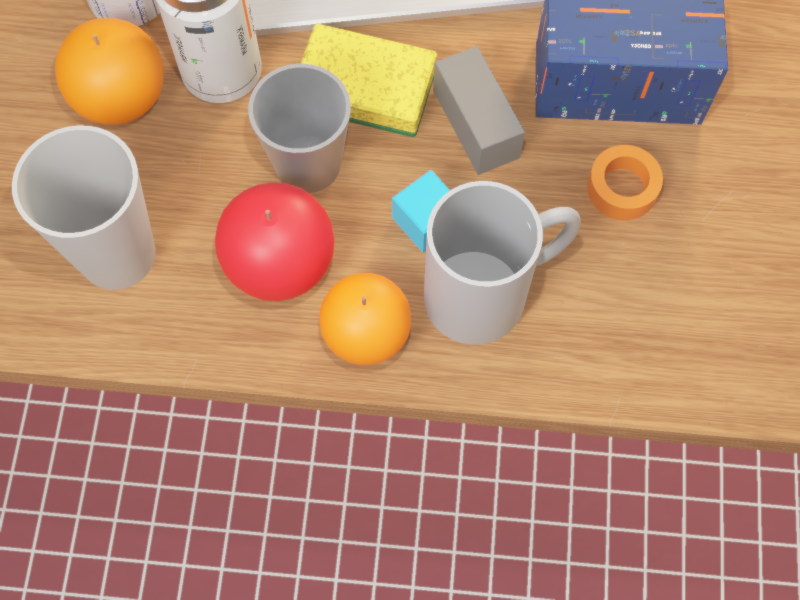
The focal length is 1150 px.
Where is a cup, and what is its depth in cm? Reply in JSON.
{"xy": [83, 198], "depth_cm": 77.4}
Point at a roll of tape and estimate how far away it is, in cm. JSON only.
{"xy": [634, 164], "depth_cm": 81.9}
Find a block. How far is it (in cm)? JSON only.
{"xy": [418, 206], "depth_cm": 78.0}
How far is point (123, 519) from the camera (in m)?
1.57
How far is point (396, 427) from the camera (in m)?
1.62
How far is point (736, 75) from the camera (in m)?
0.86
